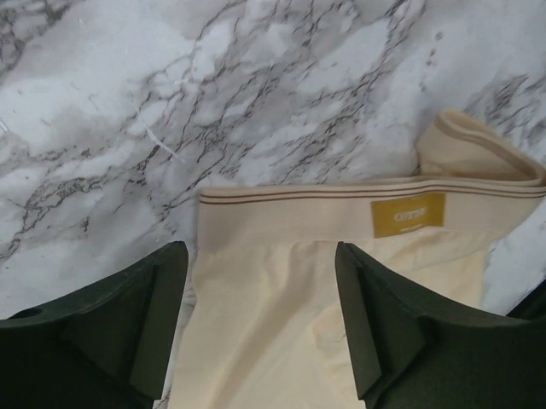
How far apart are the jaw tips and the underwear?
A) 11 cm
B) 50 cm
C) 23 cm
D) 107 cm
A
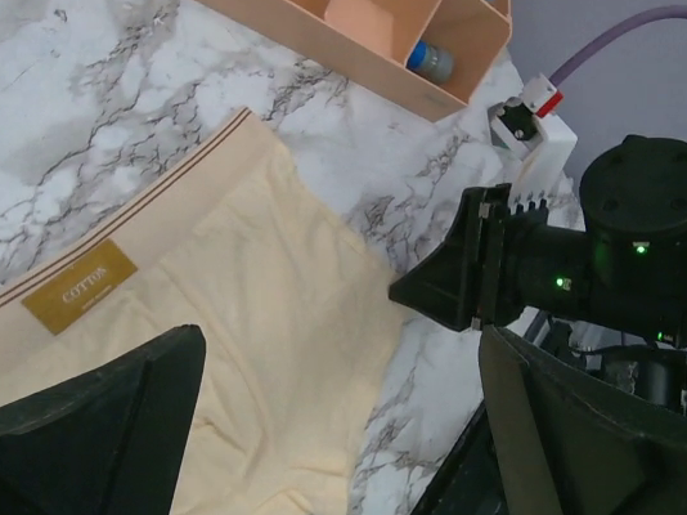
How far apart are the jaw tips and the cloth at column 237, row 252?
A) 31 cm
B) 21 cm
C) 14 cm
B
